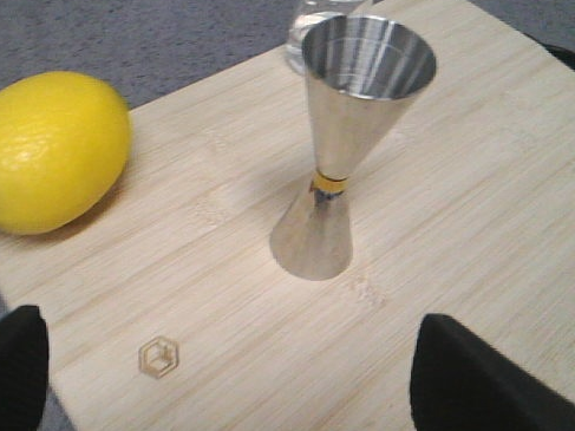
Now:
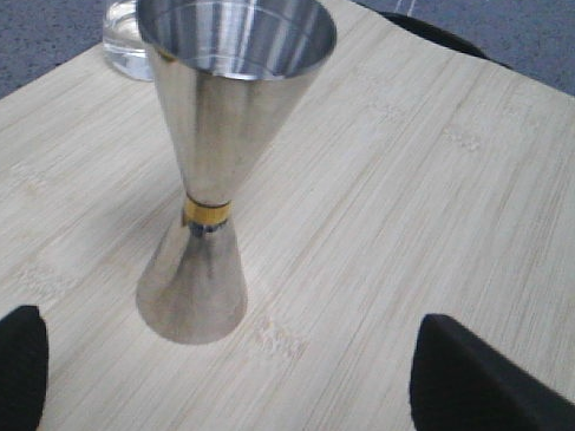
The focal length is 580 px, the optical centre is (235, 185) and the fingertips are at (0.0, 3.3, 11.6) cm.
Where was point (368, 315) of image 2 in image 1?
[447, 293]
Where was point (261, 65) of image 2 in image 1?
[384, 85]
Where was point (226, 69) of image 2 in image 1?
[357, 85]
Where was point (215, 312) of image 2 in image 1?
[323, 259]
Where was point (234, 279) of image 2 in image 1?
[341, 239]
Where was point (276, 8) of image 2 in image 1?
[401, 47]
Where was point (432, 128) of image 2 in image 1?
[560, 157]
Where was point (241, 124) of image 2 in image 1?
[357, 128]
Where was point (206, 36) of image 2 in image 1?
[348, 60]
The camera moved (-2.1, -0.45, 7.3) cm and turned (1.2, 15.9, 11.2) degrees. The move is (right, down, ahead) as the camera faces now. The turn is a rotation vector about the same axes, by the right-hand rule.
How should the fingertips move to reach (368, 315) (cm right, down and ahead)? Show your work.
Match in image 1: (447, 293)
Lens distortion: small
Without the rotation = (447, 293) rotated by (-1.2, -15.9, -11.2) degrees = (295, 273)
Parallax in x = 295 - 368 = -73 px
Pixels from centre = 295 - 235 = 60 px
Depth = (focal length * move right - pixels from centre * move ahead) / parallax = (580 * (-2.1) - 60 * 7.3) / (-73) = (-1218 - 438) / (-73) = -1656 / (-73) = 22.7 cm
Right of the camera = (x - centre x) * depth / focal length = (368 - 235) * 22.7 / 580 = 5.2 cm
Down from the camera = (y - centre y) * depth / focal length = (315 - 185) * 22.7 / 580 = 5.1 cm
Offset = (right, down, depth) - fingertips = (5.2, 5.1, 22.7) - (0.0, 3.3, 11.6) = (5.2, 1.8, 11.1) cm
Would closing now pinch that exact spot? no
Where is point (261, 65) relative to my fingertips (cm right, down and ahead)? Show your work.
Match in image 1: (384, 85)
Lens distortion: small
Without the rotation = (384, 85) rotated by (-1.2, -15.9, -11.2) degrees = (200, 89)
Parallax in x = 200 - 261 = -61 px
Pixels from centre = 200 - 235 = -35 px
Depth = (focal length * move right - pixels from centre * move ahead) / parallax = (580 * (-2.1) - (-35) * 7.3) / (-61) = (-1218 - (-255.5)) / (-61) = -962.5 / (-61) = 15.8 cm
Right of the camera = (x - centre x) * depth / focal length = (261 - 235) * 15.8 / 580 = 0.7 cm
Down from the camera = (y - centre y) * depth / focal length = (65 - 185) * 15.8 / 580 = -3.3 cm
Offset = (right, down, depth) - fingertips = (0.7, -3.3, 15.8) - (0.0, 3.3, 11.6) = (0.7, -6.6, 4.2) cm
Would closing now pinch that exact spot? no
